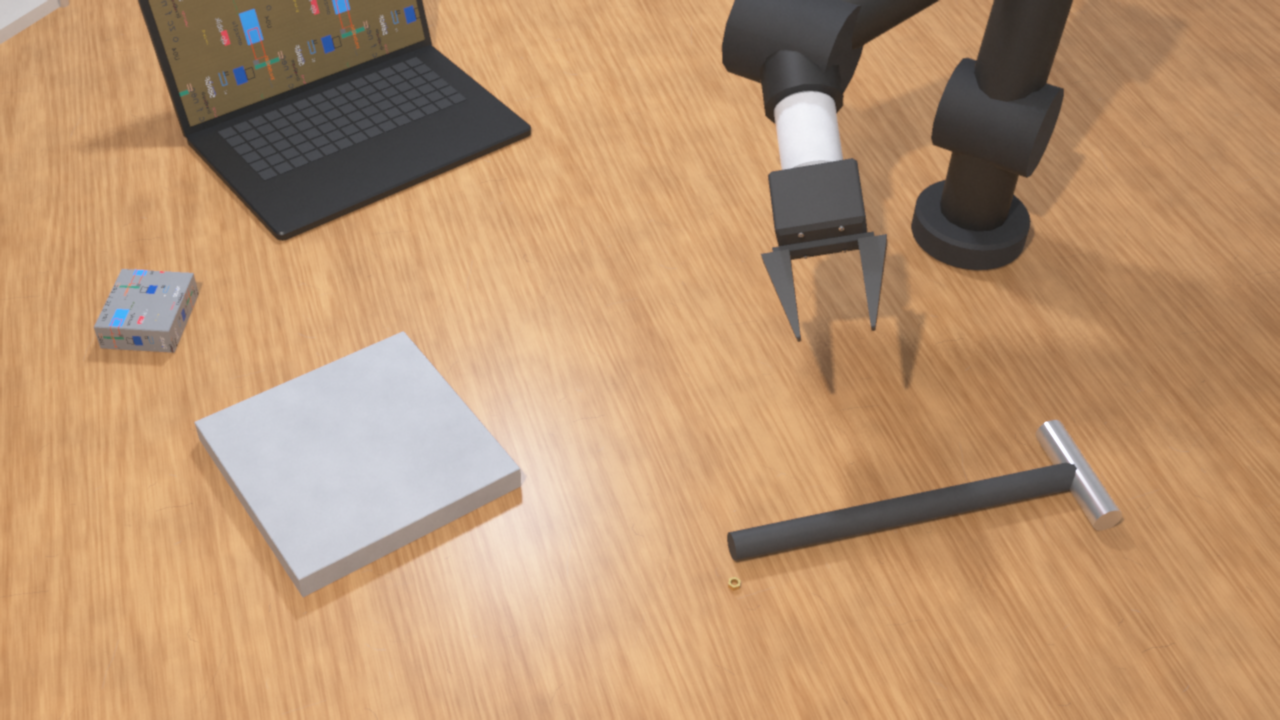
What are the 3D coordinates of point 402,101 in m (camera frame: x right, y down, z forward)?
(-0.278, -0.303, 1.629)

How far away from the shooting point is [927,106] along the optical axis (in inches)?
66.06

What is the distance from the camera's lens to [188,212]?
1493 mm

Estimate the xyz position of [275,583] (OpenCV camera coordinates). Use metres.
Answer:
(-0.303, 0.186, 1.154)

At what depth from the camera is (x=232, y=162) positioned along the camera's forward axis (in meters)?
1.538

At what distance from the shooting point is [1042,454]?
1.283m

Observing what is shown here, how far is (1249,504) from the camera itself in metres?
1.248

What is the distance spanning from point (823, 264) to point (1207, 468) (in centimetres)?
42.8

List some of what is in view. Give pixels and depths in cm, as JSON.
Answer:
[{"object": "laptop", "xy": [320, 102], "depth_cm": 162.3}, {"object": "hammer", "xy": [944, 502], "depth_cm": 120.9}]

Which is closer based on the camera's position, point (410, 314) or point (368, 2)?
point (410, 314)

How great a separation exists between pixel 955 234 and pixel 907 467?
0.306 metres

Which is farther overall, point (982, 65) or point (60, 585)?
point (982, 65)

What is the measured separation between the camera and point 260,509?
117.7 centimetres

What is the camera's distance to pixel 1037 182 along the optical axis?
5.174ft

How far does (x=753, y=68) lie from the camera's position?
1248mm

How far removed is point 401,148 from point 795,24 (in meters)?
0.539

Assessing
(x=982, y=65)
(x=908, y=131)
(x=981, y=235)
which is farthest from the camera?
(x=908, y=131)

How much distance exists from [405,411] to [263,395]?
132 millimetres
